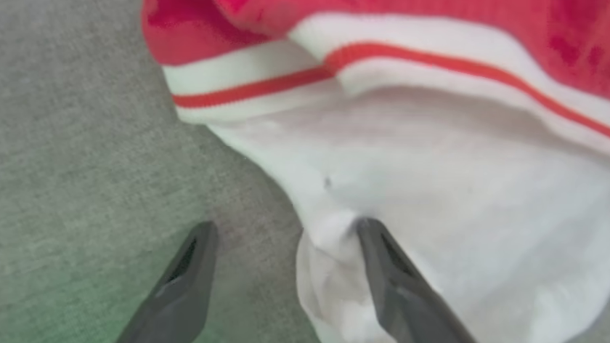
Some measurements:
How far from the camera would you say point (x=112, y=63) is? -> 10.0 centimeters
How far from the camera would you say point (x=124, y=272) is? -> 10.1 centimeters
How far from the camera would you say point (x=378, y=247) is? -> 8.8 centimeters
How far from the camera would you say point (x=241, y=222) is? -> 11.2 centimeters
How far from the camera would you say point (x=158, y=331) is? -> 6.8 centimeters
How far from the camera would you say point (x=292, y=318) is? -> 11.1 centimeters
